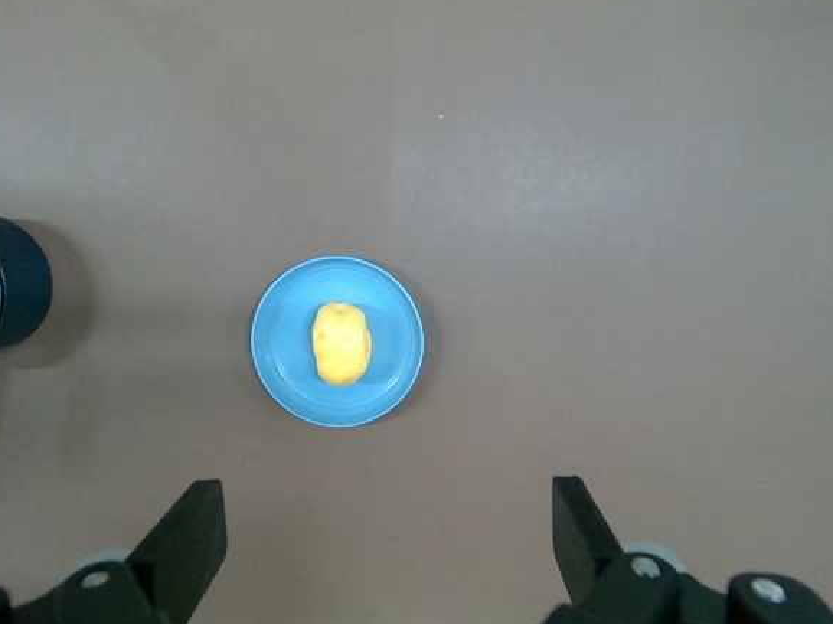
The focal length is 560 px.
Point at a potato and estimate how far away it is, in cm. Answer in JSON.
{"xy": [343, 345], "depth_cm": 60.7}
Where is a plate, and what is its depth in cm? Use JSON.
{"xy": [395, 327], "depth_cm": 65.0}
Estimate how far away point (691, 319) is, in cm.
65.1
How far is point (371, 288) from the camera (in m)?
0.648
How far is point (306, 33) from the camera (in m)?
0.631
